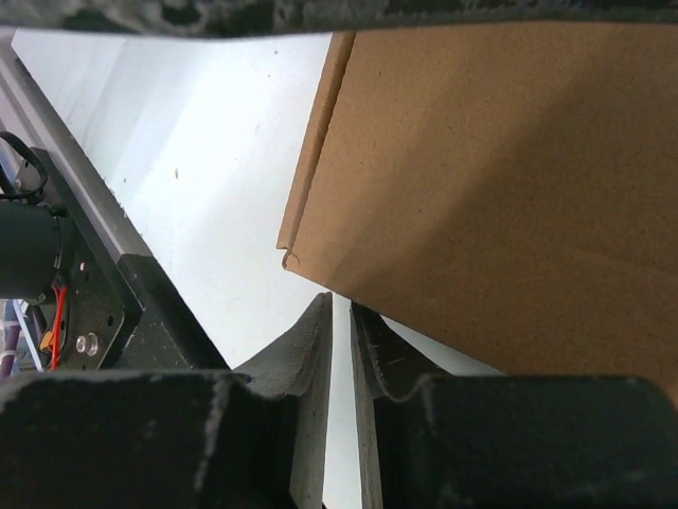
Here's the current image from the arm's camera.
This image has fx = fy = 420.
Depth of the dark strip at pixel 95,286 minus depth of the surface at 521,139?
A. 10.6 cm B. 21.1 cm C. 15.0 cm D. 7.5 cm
C
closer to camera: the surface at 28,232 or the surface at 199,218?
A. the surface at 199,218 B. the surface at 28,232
A
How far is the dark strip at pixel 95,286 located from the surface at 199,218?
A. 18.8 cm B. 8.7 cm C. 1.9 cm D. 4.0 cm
B
